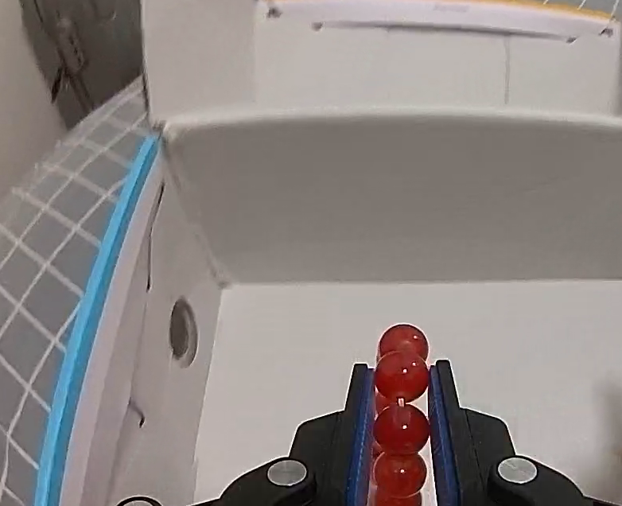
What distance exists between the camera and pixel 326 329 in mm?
277

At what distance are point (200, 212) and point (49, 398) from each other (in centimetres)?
15.4

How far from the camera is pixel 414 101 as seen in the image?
1.348 ft

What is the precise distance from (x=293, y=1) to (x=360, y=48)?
0.249 feet

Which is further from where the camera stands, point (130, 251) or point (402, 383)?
point (130, 251)

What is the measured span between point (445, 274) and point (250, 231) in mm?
115

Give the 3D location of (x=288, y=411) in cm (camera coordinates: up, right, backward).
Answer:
(-8.3, -1.4, -24.9)

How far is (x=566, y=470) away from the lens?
0.675 feet

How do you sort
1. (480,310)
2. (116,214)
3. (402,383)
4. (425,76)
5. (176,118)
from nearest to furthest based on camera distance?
(402,383) → (116,214) → (176,118) → (480,310) → (425,76)

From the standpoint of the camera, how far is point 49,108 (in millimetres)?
759

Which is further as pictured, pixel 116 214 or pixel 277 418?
pixel 277 418

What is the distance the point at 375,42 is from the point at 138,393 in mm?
346

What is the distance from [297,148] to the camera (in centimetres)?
21.8

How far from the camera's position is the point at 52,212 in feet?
1.19

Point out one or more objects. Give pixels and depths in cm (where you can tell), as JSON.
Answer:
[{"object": "red bead bracelet", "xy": [402, 430]}, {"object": "open white box", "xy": [481, 188], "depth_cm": 22.8}]

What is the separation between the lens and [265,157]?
223 mm

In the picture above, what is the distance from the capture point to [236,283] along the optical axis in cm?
30.1

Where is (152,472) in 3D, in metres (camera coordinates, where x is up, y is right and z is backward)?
(-0.092, -0.072, -0.188)
